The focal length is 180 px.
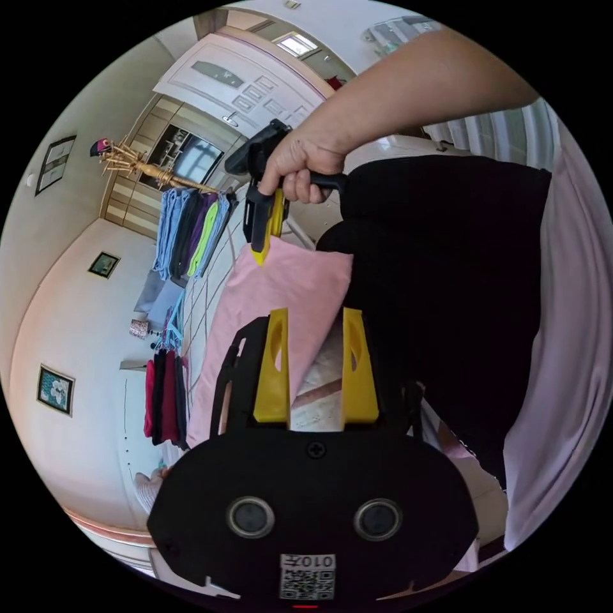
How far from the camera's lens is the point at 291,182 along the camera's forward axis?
18.5 centimetres

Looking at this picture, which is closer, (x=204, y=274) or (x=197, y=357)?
(x=197, y=357)

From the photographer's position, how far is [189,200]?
60.6cm

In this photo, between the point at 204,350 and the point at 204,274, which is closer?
the point at 204,350

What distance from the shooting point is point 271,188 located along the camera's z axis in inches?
7.25

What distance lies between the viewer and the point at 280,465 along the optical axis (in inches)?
1.65

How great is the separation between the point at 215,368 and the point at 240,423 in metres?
0.353

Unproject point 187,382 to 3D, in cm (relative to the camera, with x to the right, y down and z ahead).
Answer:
(-44.2, 25.5, 54.0)

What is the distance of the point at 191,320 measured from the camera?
0.677m

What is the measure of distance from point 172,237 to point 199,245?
13.7 cm

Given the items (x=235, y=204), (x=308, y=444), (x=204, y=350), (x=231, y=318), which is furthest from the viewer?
(x=235, y=204)

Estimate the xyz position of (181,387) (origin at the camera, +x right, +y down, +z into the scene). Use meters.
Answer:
(-0.510, 0.300, 0.575)

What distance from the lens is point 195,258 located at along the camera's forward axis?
0.732 metres

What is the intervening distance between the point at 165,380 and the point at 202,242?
0.616 m

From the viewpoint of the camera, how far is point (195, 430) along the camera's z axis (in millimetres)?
394

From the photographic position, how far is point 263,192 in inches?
7.37

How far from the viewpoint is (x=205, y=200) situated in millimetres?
665

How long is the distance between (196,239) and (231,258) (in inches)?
15.30

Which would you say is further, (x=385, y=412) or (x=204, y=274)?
(x=204, y=274)

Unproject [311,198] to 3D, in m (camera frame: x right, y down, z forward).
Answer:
(0.005, -0.144, 0.199)

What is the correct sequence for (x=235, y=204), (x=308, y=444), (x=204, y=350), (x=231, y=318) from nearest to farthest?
1. (x=308, y=444)
2. (x=231, y=318)
3. (x=204, y=350)
4. (x=235, y=204)

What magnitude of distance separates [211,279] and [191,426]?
51.0 centimetres

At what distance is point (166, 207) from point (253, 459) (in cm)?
95.1
